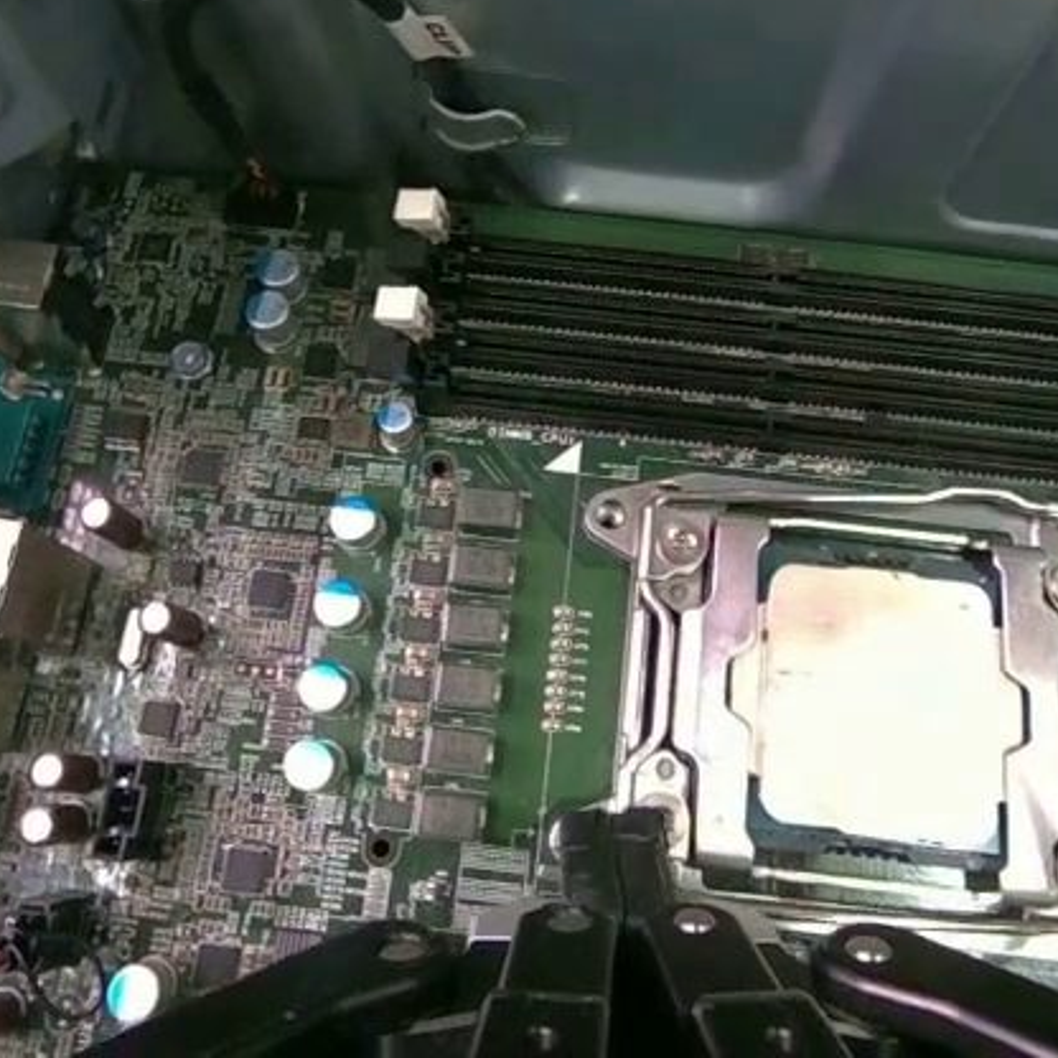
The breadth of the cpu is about 4.9 cm.
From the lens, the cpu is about 16.7 cm away.
